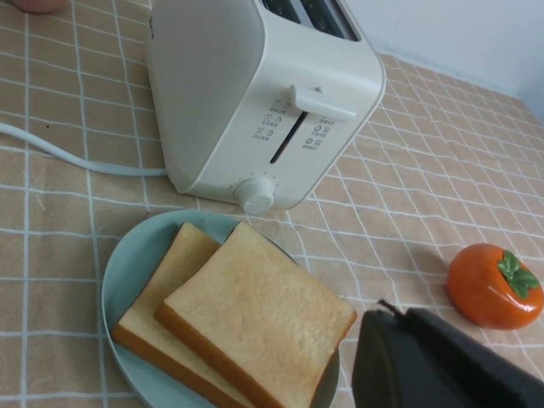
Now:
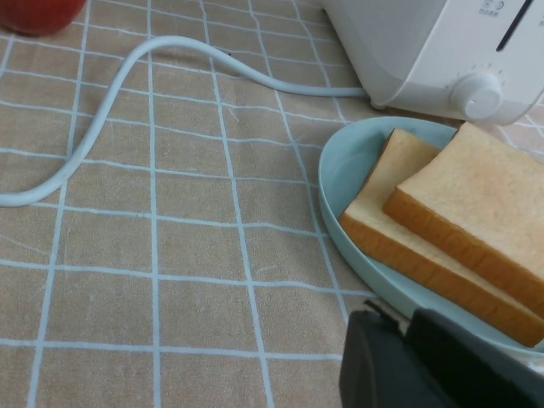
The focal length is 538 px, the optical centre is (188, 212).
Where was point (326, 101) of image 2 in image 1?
[135, 182]
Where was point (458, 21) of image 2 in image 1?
[238, 140]
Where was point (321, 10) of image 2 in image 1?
[146, 72]
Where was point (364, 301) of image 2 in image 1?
[126, 402]
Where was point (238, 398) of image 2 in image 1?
out of view
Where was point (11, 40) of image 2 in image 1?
out of view
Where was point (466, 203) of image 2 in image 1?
[218, 314]
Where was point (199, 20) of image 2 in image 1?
[21, 84]
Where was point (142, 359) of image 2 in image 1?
out of view
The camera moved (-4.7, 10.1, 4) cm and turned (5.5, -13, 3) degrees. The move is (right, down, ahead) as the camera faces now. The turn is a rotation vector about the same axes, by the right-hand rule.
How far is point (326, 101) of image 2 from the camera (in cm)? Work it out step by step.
In image 1: (135, 182)
Lens distortion: small
Without the rotation = (135, 182) rotated by (-5.5, 13, -3) degrees = (258, 233)
Parallax in y = 233 - 101 = 132 px
Pixels from centre = 233 - 212 = 21 px
Depth = (focal length * move down - pixels from centre * move ahead) / parallax = (538 * 10.1 - 21 * 4) / 132 = (5433.8 - 84) / 132 = 5349.8 / 132 = 40.5 cm
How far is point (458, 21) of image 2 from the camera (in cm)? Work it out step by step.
In image 1: (238, 140)
Lens distortion: small
Without the rotation = (238, 140) rotated by (-5.5, 13, -3) degrees = (362, 184)
Parallax in y = 184 - 21 = 163 px
Pixels from centre = 184 - 212 = -28 px
Depth = (focal length * move down - pixels from centre * move ahead) / parallax = (538 * 10.1 - (-28) * 4) / 163 = (5433.8 - (-112)) / 163 = 5545.8 / 163 = 34.0 cm
